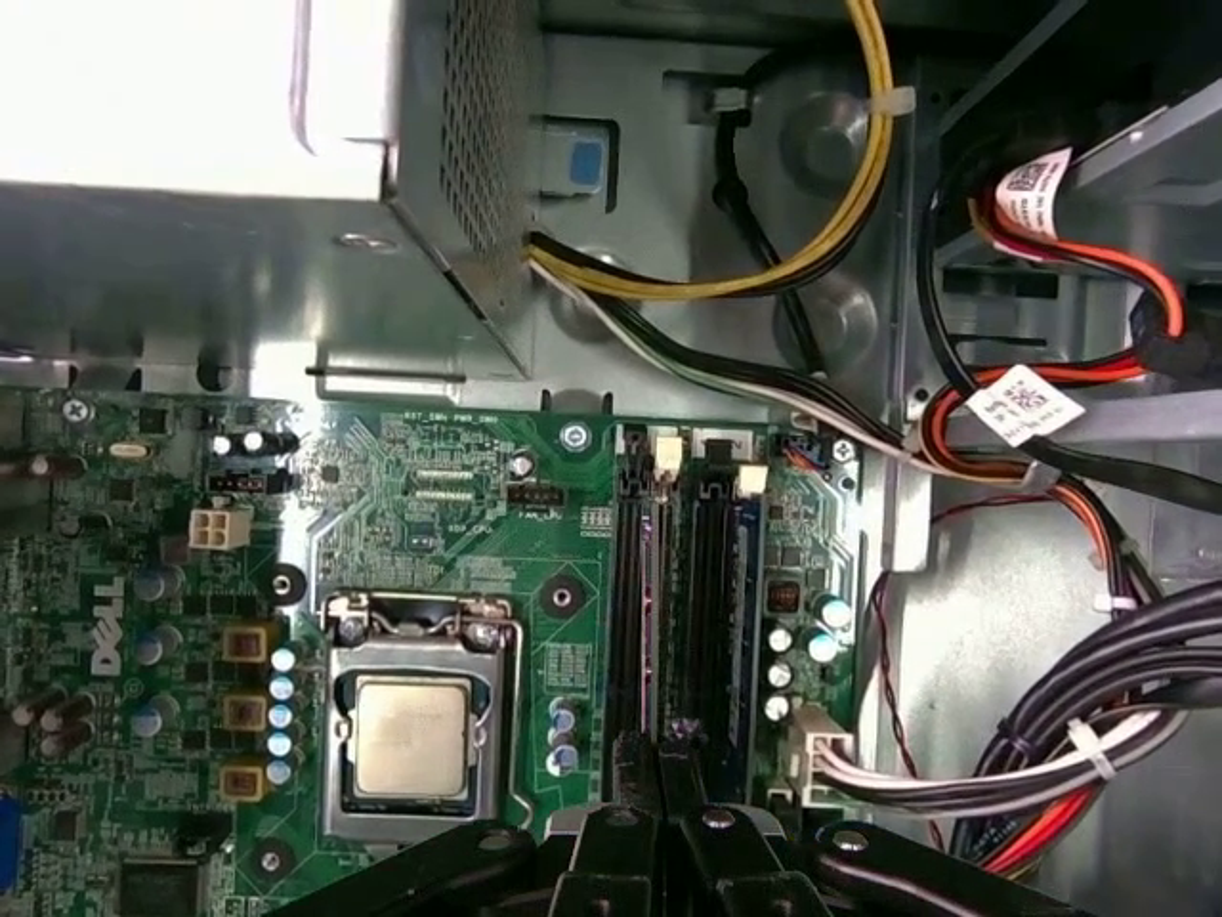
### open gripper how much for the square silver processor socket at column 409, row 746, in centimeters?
3.0

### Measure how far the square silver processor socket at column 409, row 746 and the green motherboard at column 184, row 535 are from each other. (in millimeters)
81

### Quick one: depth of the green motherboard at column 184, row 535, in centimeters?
19.8

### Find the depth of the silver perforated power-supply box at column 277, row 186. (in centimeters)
6.2

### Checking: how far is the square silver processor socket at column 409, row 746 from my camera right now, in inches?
7.8

